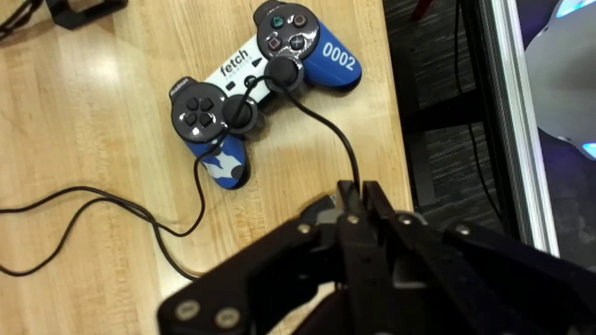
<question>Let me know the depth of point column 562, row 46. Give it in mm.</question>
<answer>Roughly 348 millimeters from the viewpoint.</answer>
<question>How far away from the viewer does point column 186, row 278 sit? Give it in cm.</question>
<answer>The depth is 31.1 centimeters.</answer>
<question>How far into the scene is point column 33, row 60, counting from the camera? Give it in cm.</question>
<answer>Approximately 31.4 centimeters.</answer>
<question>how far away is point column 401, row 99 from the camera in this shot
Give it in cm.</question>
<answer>Somewhere near 125.0 centimeters.</answer>
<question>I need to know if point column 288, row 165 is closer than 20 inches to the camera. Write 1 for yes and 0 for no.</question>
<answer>1</answer>
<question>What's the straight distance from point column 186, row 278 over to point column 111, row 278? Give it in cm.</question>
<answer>About 7.3 centimeters.</answer>
